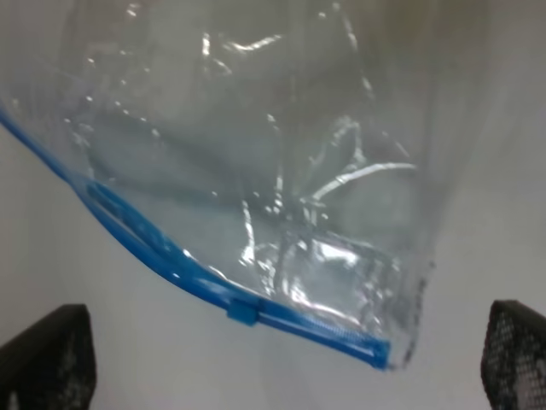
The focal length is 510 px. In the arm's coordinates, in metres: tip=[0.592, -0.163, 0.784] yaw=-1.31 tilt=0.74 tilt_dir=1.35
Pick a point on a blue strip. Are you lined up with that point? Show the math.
Blue strip: pixel (291, 322)
Spot straight below the gripper: (418, 284)
Offset right in the image ≈ -0.054 m
Offset up in the image ≈ -0.023 m
Image right, in the arm's axes = (cos(yaw), sin(yaw)) = (cos(-1.31), sin(-1.31)) = (0.258, -0.966)
Image up, in the arm's axes = (-sin(yaw), cos(yaw)) = (0.966, 0.258)
Move = offset right × image right + offset up × image up = -0.054 × (0.258, -0.966) + (-0.023) × (0.966, 0.258) = (-0.036, 0.046) m
Target = tip + move = (0.592, -0.163) + (-0.036, 0.046) = (0.556, -0.117) m
Length of the move = √((-0.036)² + 0.046²) = 0.058 m
Lined up (within 0.02 m)? 0.058 ≥ 0.02, so no
